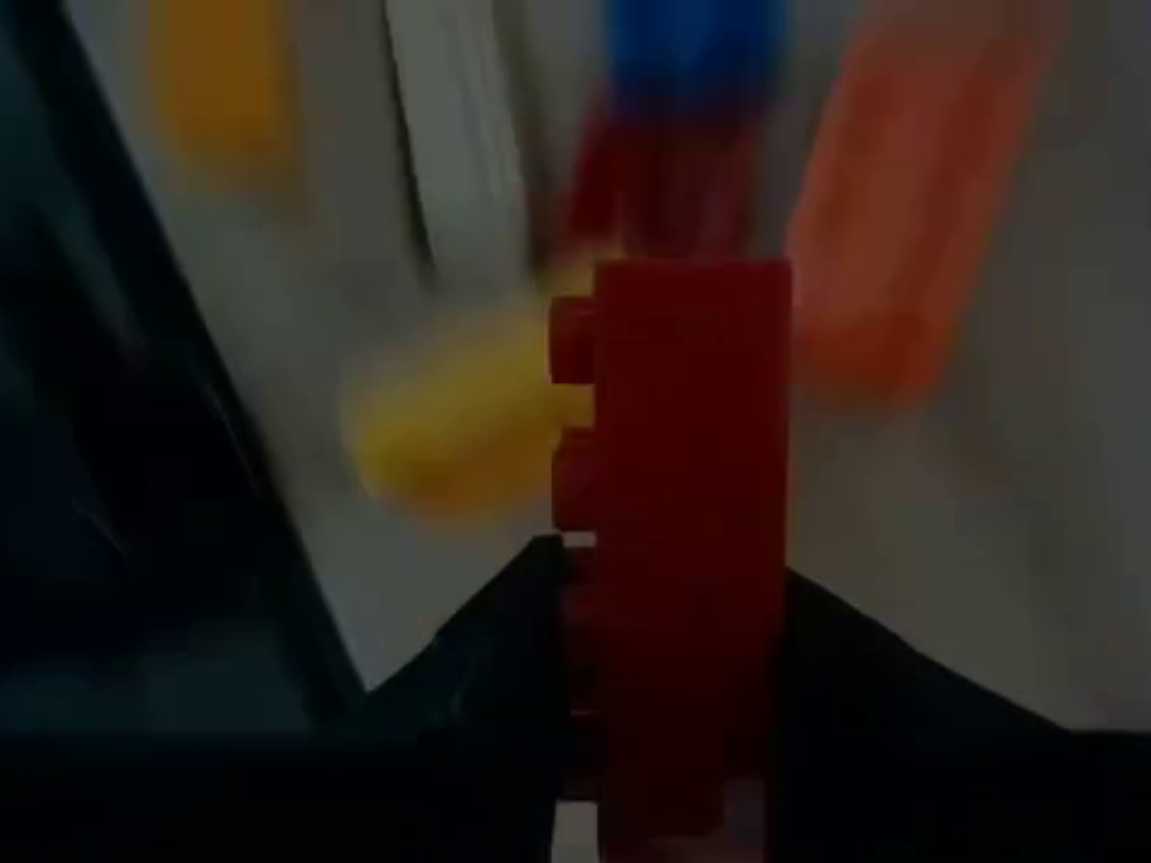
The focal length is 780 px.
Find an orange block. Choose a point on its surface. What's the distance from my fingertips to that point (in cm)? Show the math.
Where the fingertips would meet: at (654, 570), depth ≈ 10.9 cm
Orange block: at (924, 123), depth ≈ 13.9 cm
Ahead = object depth − fingertip depth = 13.9 − 10.9 = 3.0 cm
Right of the fingertips ≈ 5.1 cm
Down from the fingertips ≈ -7.5 cm
Straight-line distance = √(ahead² + right² + down²) = √(3.0² + 5.1² + (-7.5)²) = 9.6 cm
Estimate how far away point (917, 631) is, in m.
0.163
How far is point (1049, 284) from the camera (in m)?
0.152
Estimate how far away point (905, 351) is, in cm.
14.2
